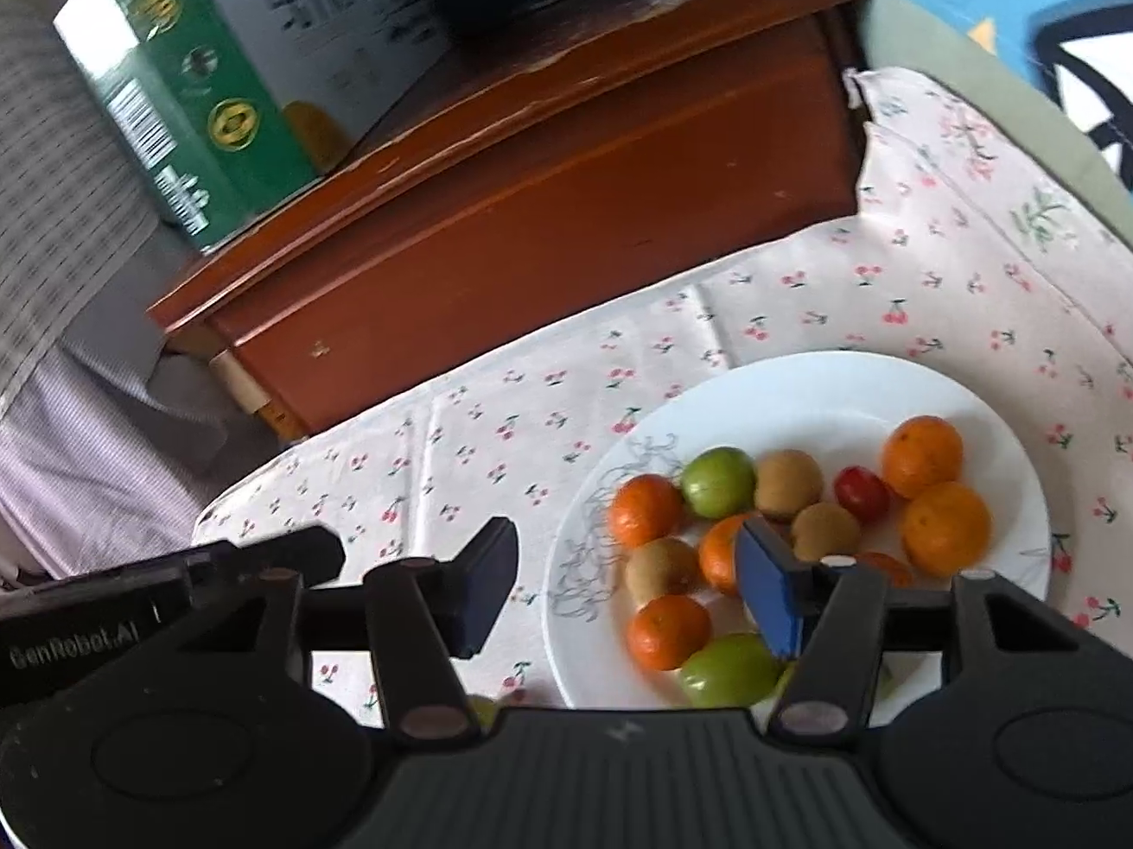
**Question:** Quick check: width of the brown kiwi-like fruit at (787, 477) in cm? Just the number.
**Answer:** 2.6

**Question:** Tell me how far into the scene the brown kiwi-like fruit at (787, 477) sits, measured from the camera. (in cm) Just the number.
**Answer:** 24.3

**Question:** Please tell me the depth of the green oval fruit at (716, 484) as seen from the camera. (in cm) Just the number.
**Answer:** 25.2

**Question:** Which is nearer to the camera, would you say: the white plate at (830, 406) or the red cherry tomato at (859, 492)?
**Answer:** red cherry tomato

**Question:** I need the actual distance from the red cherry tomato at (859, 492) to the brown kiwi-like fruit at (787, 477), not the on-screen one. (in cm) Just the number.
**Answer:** 2.9

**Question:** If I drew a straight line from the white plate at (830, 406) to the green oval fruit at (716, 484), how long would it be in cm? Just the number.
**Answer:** 7.0

